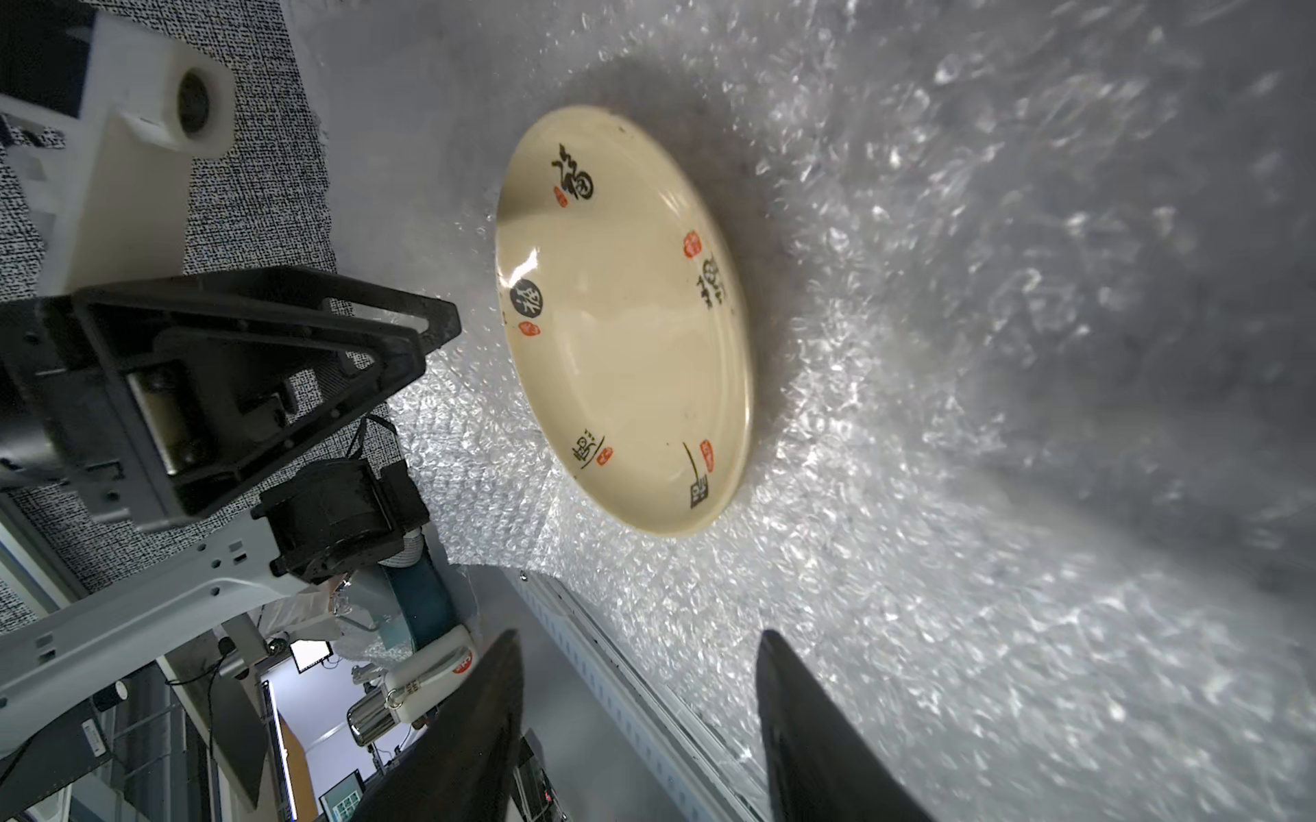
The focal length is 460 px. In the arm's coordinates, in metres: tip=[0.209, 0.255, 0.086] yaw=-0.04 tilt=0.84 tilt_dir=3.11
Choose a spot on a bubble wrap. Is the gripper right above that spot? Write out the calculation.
Bubble wrap: at (926, 498)
Going straight down, the gripper lands at: (833, 495)
Offset right in the image ≈ 0.023 m
Offset up in the image ≈ 0.013 m
Image right, in the arm's axes = (cos(yaw), sin(yaw)) = (cos(-0.04), sin(-0.04)) = (0.999, -0.040)
Image up, in the arm's axes = (-sin(yaw), cos(yaw)) = (0.040, 0.999)
Move = offset right × image right + offset up × image up = 0.023 × (0.999, -0.040) + 0.013 × (0.040, 0.999) = (0.023, 0.012) m
Goal = tip + move = (0.209, 0.255) + (0.023, 0.012) = (0.232, 0.267) m
Length of the move = √(0.023² + 0.012²) = 0.026 m
Lined up (within 0.02 m)? 0.026 ≥ 0.02, so no
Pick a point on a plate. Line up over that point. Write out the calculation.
Plate: at (627, 321)
Going straight down, the gripper lands at: (833, 495)
Offset right in the image ≈ -0.089 m
Offset up in the image ≈ 0.031 m
Image right, in the arm's axes = (cos(yaw), sin(yaw)) = (cos(-0.04), sin(-0.04)) = (0.999, -0.040)
Image up, in the arm's axes = (-sin(yaw), cos(yaw)) = (0.040, 0.999)
Move = offset right × image right + offset up × image up = -0.089 × (0.999, -0.040) + 0.031 × (0.040, 0.999) = (-0.088, 0.035) m
Goal = tip + move = (0.209, 0.255) + (-0.088, 0.035) = (0.121, 0.290) m
Length of the move = √((-0.088)² + 0.035²) = 0.095 m
Lined up before the move (within 0.02 m)? 0.095 ≥ 0.02, so no
